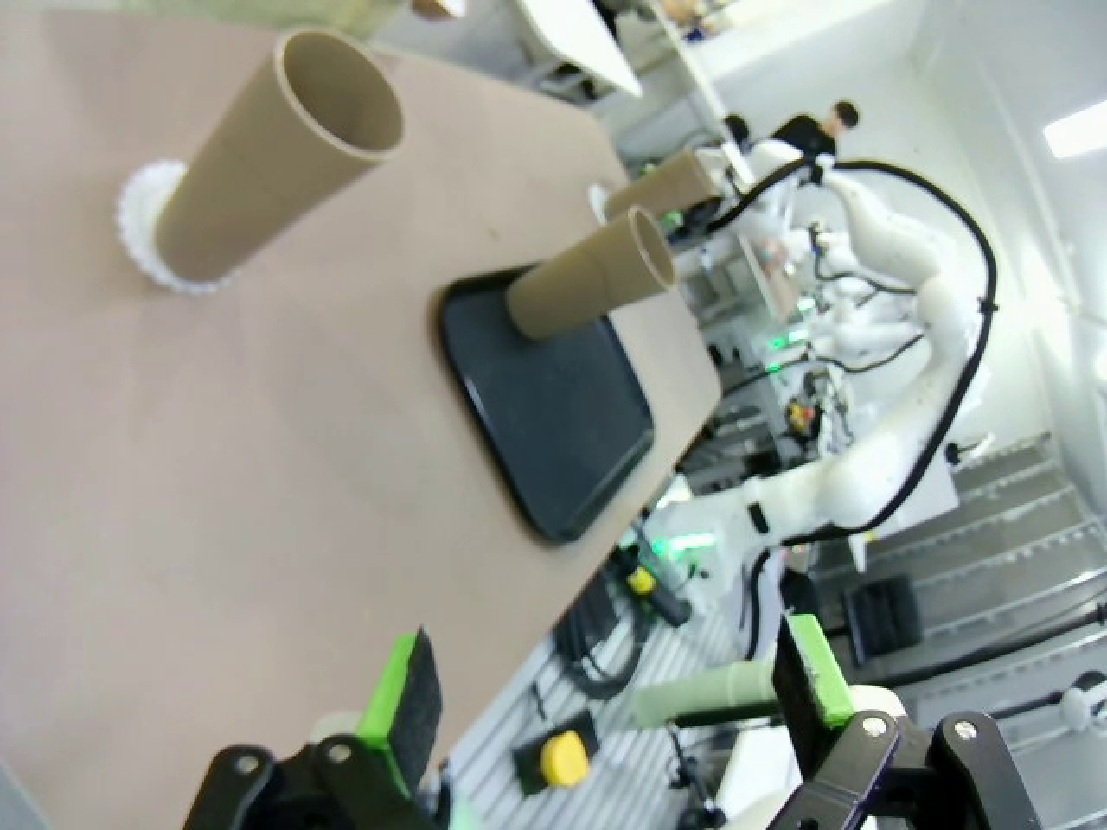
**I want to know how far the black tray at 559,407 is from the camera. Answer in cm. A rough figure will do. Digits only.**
66

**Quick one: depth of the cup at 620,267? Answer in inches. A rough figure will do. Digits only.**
22

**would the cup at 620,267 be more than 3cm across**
Yes.

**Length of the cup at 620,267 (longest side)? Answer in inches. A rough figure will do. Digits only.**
7

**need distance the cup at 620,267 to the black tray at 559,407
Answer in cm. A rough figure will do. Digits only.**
17

